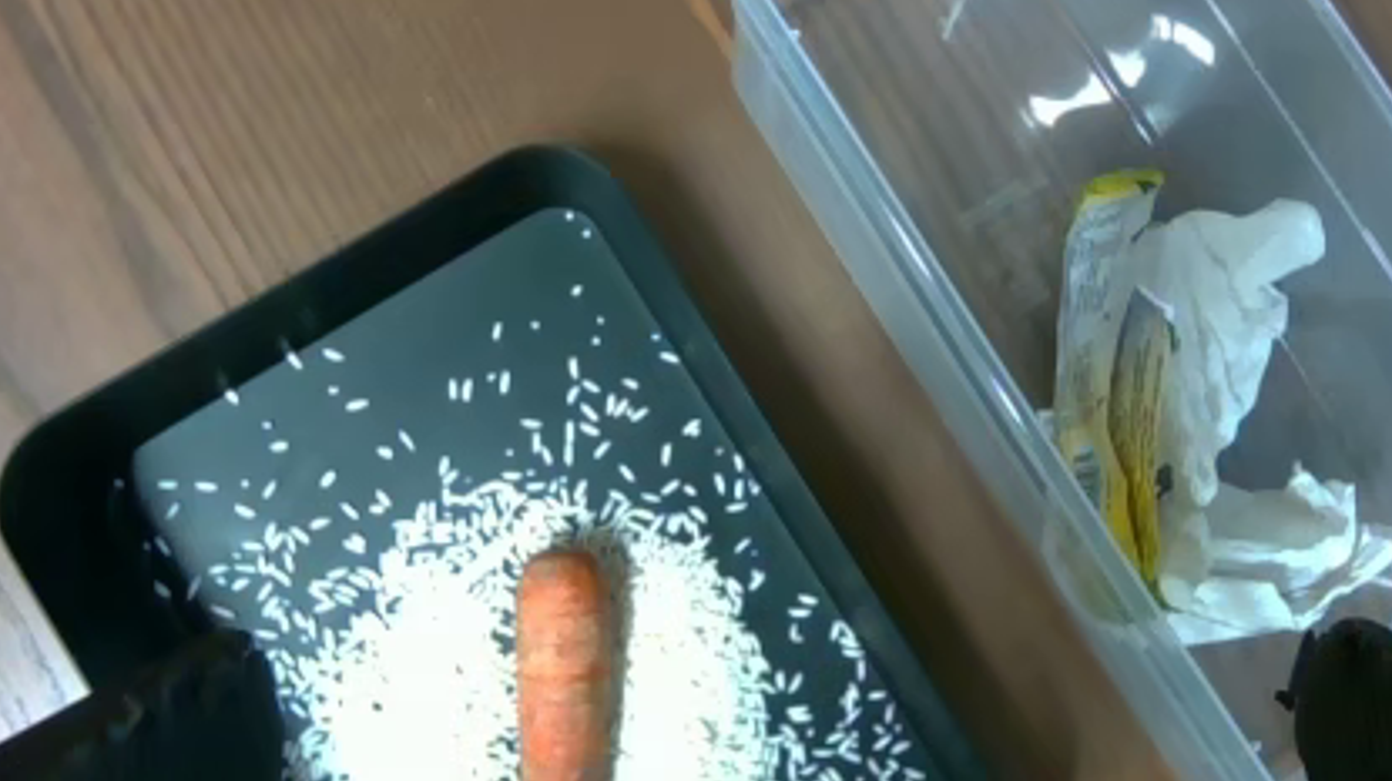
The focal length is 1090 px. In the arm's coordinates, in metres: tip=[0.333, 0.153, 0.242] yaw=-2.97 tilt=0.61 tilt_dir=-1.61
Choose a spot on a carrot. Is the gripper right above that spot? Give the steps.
Carrot: at (565, 735)
Where the gripper would land: (656, 518)
Error right in the picture ≈ -0.026 m
Error up in the picture ≈ -0.060 m
Picture right, in the arm's axes = (cos(yaw), sin(yaw)) = (cos(-2.97), sin(-2.97)) = (-0.985, -0.171)
Picture up, in the arm's axes = (-sin(yaw), cos(yaw)) = (0.171, -0.985)
Move = error right * picture right + error up * picture up = -0.026 * (-0.985, -0.171) + (-0.060) * (0.171, -0.985) = (0.015, 0.064) m
Goal = tip + move = (0.333, 0.153) + (0.015, 0.064) = (0.348, 0.217) m
Distance to move = sqrt(0.015^2 + 0.064^2) = 0.066 m
Lined up (within 0.02 m)? 0.066 >= 0.02, so no
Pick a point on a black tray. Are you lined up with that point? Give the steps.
Black tray: at (98, 484)
Where the gripper would land: (656, 518)
Error right in the picture ≈ -0.164 m
Error up in the picture ≈ 0.010 m
Picture right, in the arm's axes = (cos(yaw), sin(yaw)) = (cos(-2.97), sin(-2.97)) = (-0.985, -0.171)
Picture up, in the arm's axes = (-sin(yaw), cos(yaw)) = (0.171, -0.985)
Move = error right * picture right + error up * picture up = -0.164 * (-0.985, -0.171) + 0.010 * (0.171, -0.985) = (0.163, 0.018) m
Goal = tip + move = (0.333, 0.153) + (0.163, 0.018) = (0.496, 0.171) m
Distance to move = sqrt(0.163^2 + 0.018^2) = 0.164 m
Lined up (within 0.02 m)? 0.164 >= 0.02, so no
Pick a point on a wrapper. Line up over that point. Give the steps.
Wrapper: at (1125, 380)
Where the gripper would land: (656, 518)
Error right in the picture ≈ 0.125 m
Error up in the picture ≈ 0.041 m
Picture right, in the arm's axes = (cos(yaw), sin(yaw)) = (cos(-2.97), sin(-2.97)) = (-0.985, -0.171)
Picture up, in the arm's axes = (-sin(yaw), cos(yaw)) = (0.171, -0.985)
Move = error right * picture right + error up * picture up = 0.125 * (-0.985, -0.171) + 0.041 * (0.171, -0.985) = (-0.116, -0.062) m
Goal = tip + move = (0.333, 0.153) + (-0.116, -0.062) = (0.217, 0.091) m
Distance to move = sqrt((-0.116)^2 + (-0.062)^2) = 0.132 m
Lined up before the move (within 0.02 m)? 0.132 >= 0.02, so no
